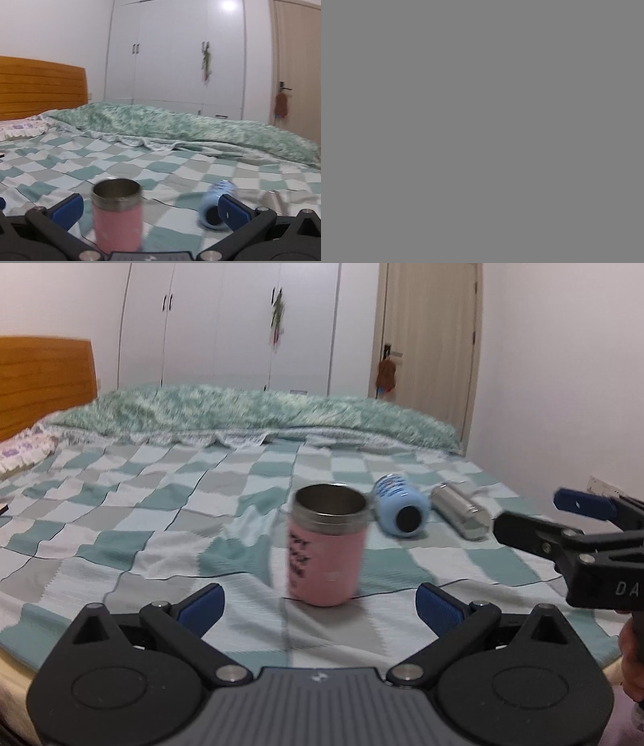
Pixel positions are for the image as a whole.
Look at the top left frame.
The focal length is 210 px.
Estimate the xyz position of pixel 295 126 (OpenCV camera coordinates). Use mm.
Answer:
(1407, -68, 1814)

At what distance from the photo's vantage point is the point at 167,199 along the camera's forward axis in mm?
493

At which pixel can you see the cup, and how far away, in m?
(118, 220), 0.261 m

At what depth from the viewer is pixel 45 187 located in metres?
0.458

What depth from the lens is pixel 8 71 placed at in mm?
1248

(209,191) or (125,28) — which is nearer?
(209,191)

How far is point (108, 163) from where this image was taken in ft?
2.363

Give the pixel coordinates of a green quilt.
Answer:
(192, 127)

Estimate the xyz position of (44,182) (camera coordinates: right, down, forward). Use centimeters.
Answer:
(-33.5, 14.5, 51.7)

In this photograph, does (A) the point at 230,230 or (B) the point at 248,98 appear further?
(B) the point at 248,98

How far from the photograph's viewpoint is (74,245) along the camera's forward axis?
0.058 meters

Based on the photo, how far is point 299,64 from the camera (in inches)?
68.43

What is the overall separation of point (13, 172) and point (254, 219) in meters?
0.693

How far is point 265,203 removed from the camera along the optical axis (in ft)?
1.387

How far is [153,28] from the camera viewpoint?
2284 millimetres

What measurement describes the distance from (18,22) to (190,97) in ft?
6.184

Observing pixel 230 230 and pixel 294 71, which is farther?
pixel 294 71

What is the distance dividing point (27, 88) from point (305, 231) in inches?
72.36

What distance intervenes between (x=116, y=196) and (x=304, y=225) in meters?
0.281
